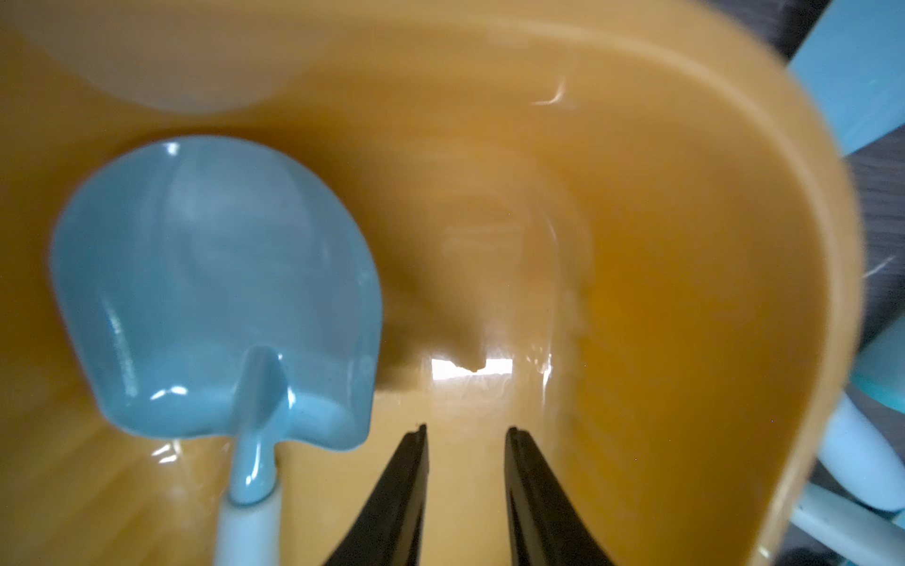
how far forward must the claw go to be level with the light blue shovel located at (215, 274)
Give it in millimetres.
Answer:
Projected onto the approach axis, the distance from the fingertips to the light blue shovel located at (215, 274) comes to 17 mm.
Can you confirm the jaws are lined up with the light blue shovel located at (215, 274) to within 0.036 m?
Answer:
No.
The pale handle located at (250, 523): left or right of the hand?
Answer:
To line up with the pale handle located at (250, 523), the gripper must shift left.
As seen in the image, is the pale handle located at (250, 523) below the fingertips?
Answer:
Yes.
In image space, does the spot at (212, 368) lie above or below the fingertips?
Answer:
In the picture, the spot at (212, 368) is above the fingertips.
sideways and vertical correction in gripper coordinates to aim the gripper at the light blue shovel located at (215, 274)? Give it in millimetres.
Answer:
Aligning the claw with the light blue shovel located at (215, 274) in the gripper's frame takes 69 mm to the left and 48 mm up.
